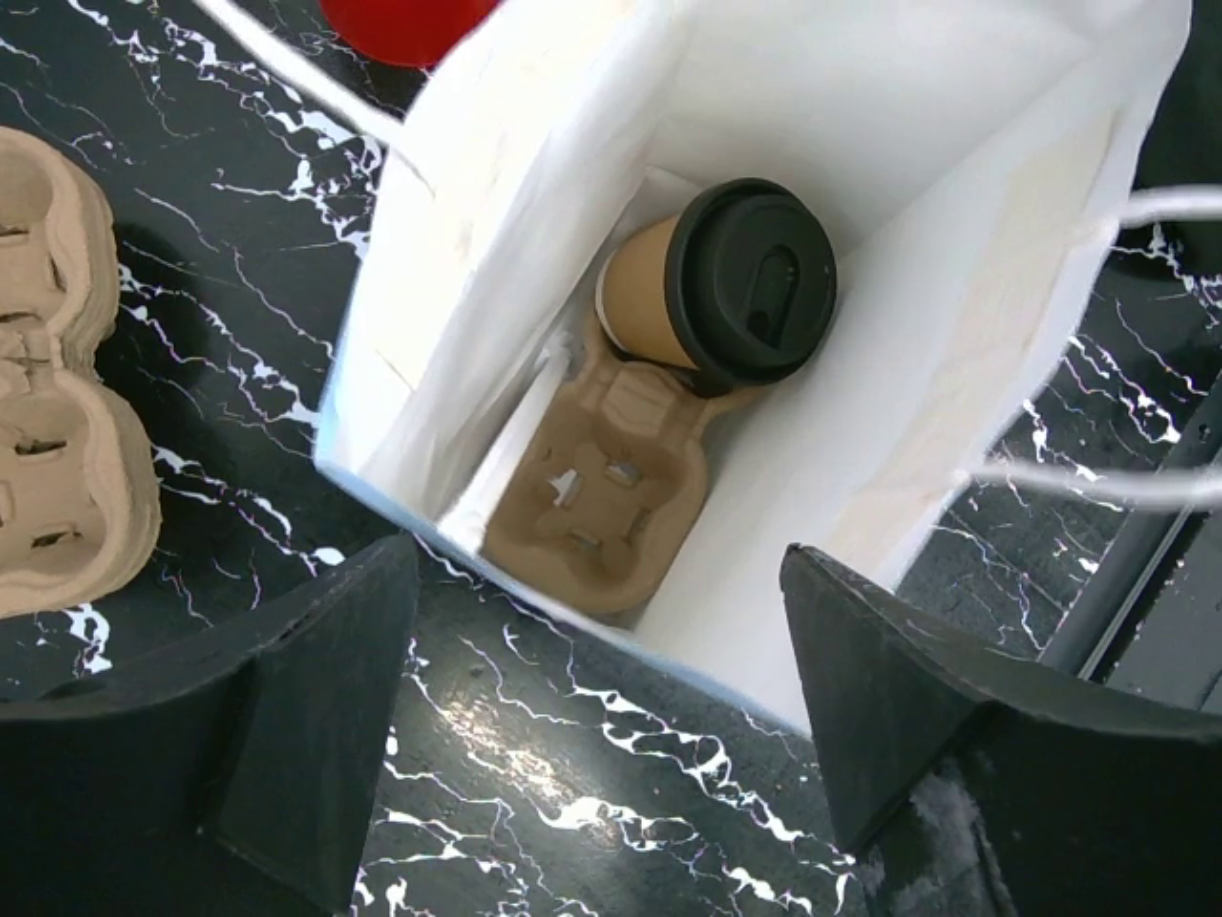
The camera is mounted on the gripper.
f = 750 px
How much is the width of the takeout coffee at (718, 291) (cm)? 10.4 centimetres or so.
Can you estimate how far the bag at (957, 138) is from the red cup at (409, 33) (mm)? Around 292 millimetres.
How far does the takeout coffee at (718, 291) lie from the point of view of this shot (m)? About 0.300 metres.
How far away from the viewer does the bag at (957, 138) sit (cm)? Its depth is about 25.3 centimetres.
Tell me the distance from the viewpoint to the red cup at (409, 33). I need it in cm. Roughly 39.4 centimetres from the viewpoint.
